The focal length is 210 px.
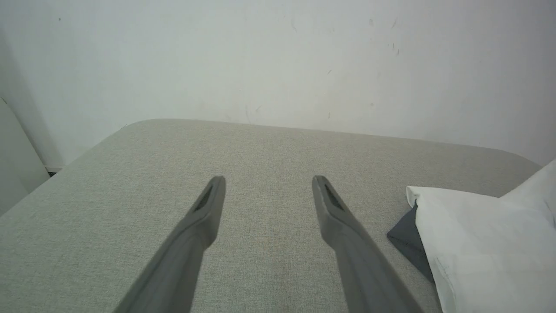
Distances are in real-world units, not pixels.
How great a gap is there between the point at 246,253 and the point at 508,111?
37.12 inches

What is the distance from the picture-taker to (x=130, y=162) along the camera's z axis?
1.173 feet

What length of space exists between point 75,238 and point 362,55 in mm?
692

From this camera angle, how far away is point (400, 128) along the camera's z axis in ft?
2.314

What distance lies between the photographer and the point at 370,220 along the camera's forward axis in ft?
0.878

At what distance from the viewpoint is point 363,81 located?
62.8 centimetres

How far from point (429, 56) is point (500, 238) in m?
0.548

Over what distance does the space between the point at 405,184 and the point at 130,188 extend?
0.411 meters

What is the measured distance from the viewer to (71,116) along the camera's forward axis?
69.8 centimetres

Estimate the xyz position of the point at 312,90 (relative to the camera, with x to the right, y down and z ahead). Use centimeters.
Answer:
(10.7, -18.3, 64.5)

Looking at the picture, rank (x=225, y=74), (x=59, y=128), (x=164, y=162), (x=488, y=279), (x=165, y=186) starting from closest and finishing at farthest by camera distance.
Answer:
(x=488, y=279) < (x=165, y=186) < (x=164, y=162) < (x=225, y=74) < (x=59, y=128)

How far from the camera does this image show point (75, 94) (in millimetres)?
658

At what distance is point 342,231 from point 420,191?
0.262 meters

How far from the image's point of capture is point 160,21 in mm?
552

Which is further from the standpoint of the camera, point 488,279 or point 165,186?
point 165,186

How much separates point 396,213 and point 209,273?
9.39 inches

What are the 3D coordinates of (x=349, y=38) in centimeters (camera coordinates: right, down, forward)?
(19.7, -30.3, 56.9)

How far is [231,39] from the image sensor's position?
573mm

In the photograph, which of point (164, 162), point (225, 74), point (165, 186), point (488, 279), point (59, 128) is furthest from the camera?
point (59, 128)

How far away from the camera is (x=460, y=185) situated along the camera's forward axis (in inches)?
13.78

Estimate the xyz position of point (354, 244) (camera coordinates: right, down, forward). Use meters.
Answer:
(0.024, 0.029, 0.066)

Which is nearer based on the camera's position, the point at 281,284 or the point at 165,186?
the point at 281,284

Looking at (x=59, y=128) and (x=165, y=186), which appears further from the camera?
(x=59, y=128)
